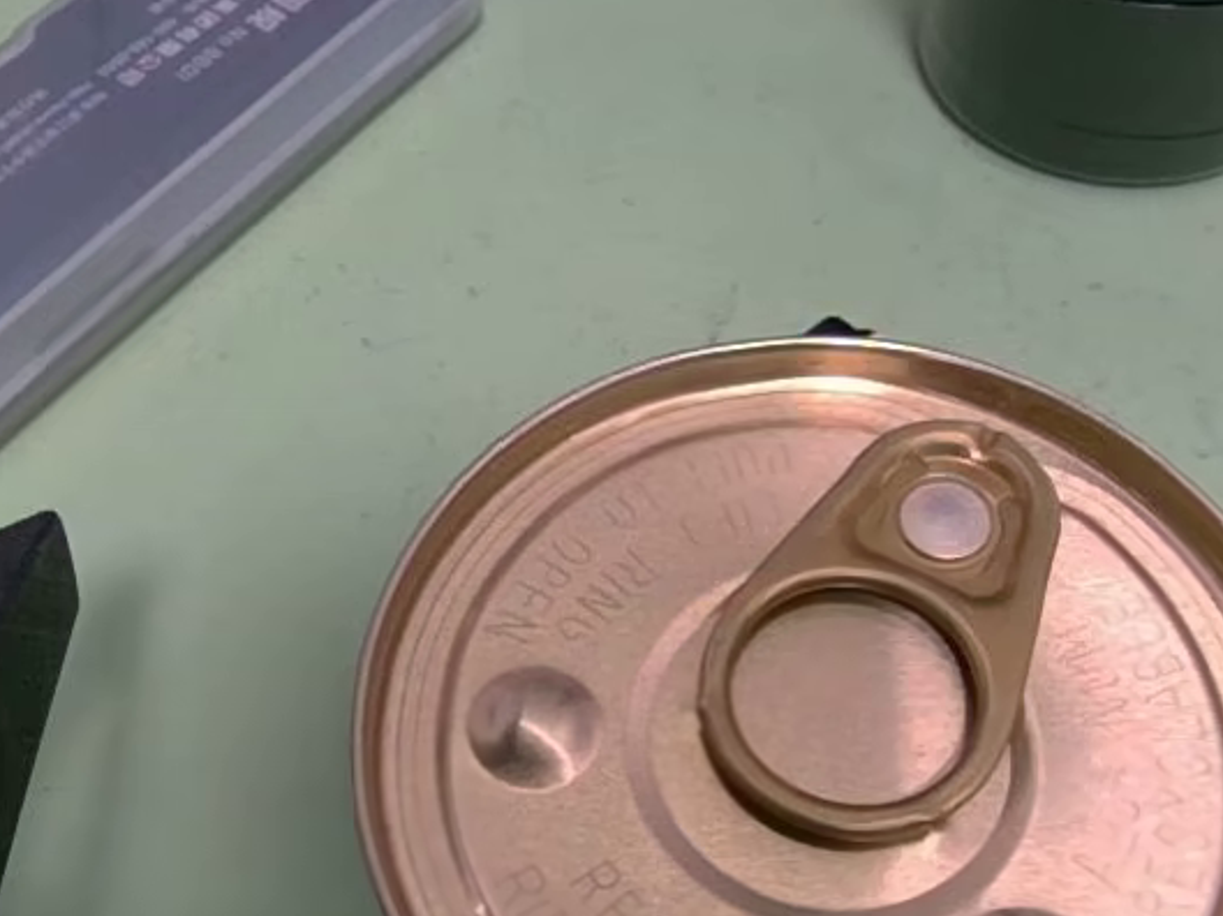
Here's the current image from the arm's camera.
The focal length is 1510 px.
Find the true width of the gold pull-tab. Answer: 2.1 centimeters
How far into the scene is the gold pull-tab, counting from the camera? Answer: 11.0 centimeters
